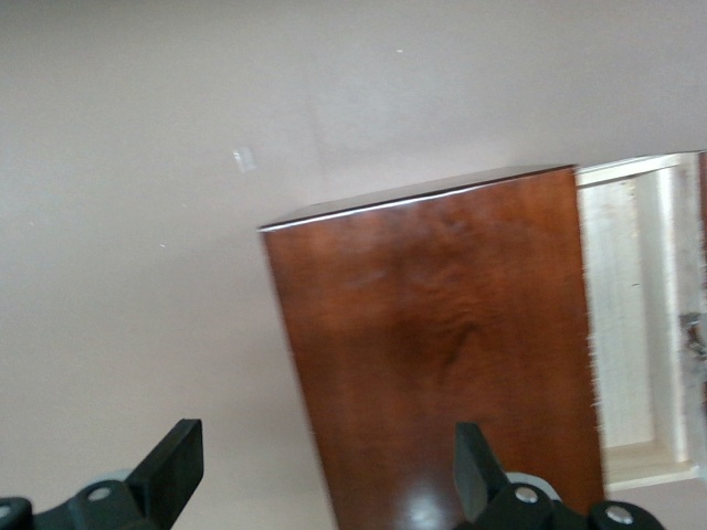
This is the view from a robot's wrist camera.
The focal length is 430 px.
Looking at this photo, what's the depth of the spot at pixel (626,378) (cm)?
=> 44 cm
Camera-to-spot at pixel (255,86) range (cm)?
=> 52 cm
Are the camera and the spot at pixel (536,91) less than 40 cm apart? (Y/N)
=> N
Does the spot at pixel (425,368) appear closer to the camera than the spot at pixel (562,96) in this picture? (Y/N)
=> Y
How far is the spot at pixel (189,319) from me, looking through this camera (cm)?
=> 59 cm
